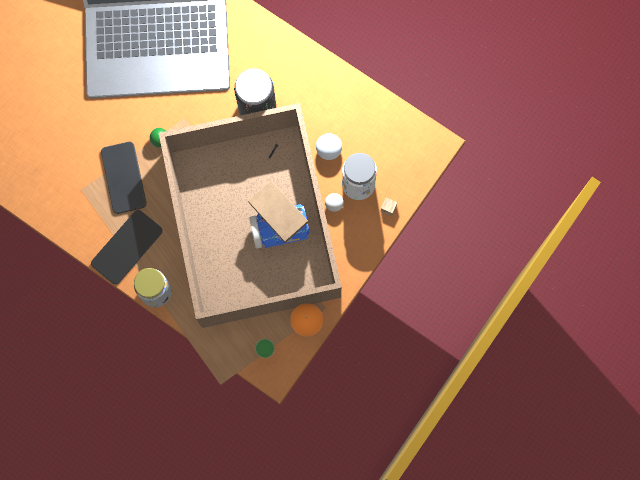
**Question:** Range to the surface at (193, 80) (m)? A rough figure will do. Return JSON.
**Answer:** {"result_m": 2.8}

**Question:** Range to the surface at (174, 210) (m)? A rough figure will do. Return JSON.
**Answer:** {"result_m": 2.6}

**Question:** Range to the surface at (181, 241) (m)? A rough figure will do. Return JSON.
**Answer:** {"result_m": 2.6}

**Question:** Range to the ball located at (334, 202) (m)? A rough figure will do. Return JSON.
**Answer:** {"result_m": 2.7}

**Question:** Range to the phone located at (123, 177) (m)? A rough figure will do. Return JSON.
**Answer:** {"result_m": 2.7}

